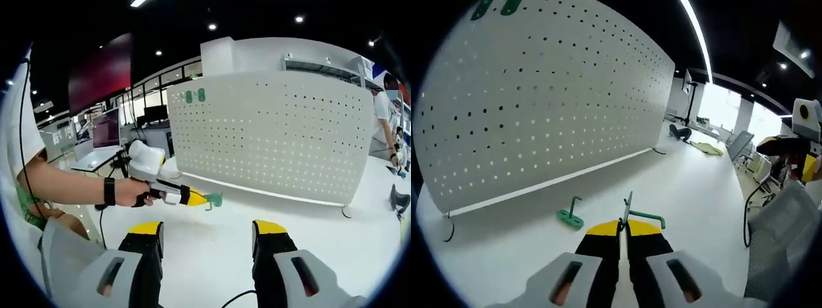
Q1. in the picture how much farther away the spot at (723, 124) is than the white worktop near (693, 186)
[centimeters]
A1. ~382.3 cm

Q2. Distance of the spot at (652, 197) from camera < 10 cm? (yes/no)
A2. no

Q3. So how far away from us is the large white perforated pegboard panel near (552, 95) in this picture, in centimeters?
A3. ~17.6 cm

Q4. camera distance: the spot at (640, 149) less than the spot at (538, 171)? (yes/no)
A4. no

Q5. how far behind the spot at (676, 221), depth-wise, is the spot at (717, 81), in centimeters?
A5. ~354.3 cm

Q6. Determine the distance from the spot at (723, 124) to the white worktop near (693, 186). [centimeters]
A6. ~564.9 cm

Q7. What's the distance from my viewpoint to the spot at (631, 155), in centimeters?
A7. ~44.8 cm

